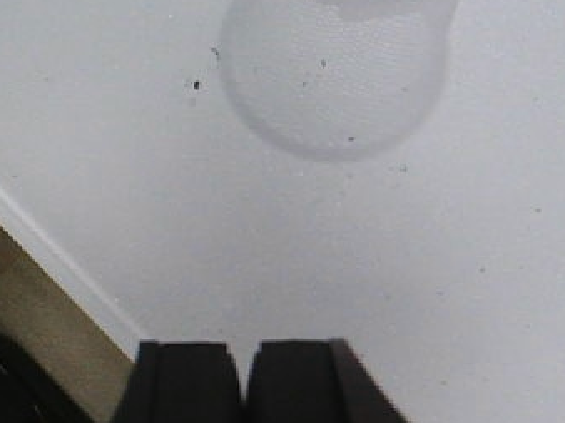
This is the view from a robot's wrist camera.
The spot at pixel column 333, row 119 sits 32 cm from the camera.
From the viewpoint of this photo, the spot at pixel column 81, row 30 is 33 cm away.
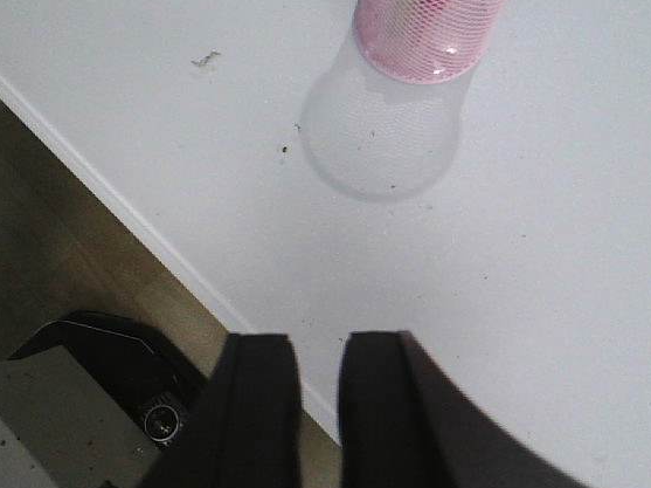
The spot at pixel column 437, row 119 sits 33 cm from the camera.
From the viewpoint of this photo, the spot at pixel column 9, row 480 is 64 cm away.
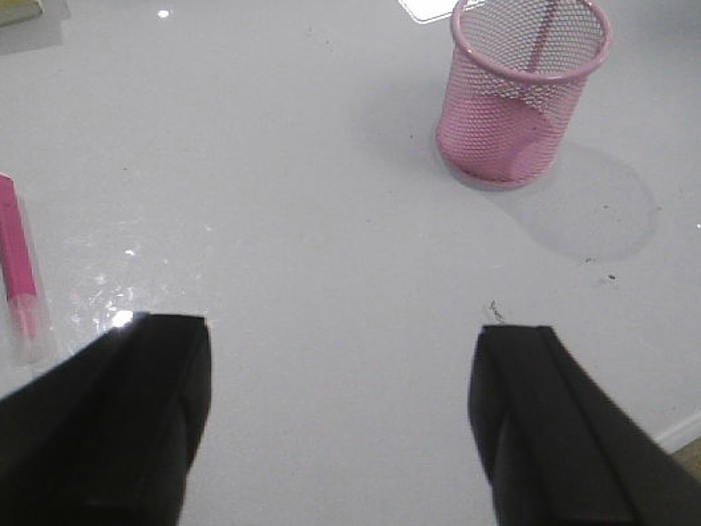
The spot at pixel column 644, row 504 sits 8 cm from the camera.
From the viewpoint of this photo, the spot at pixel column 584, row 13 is 38 cm away.
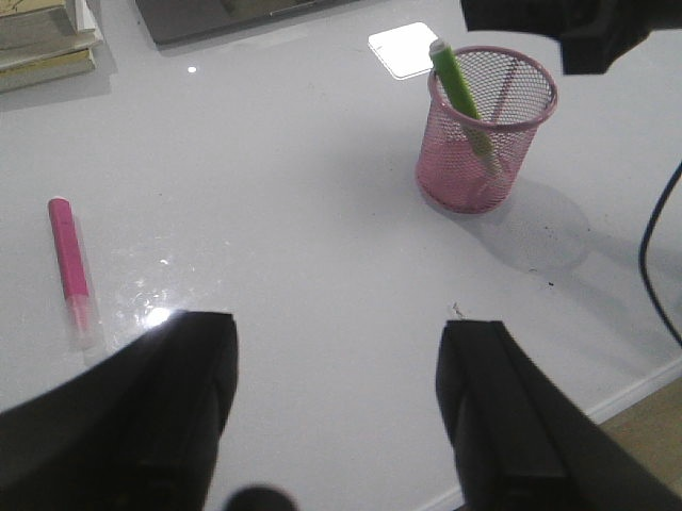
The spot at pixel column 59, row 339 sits 36 cm from the camera.
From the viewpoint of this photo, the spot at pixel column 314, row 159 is 46 cm away.
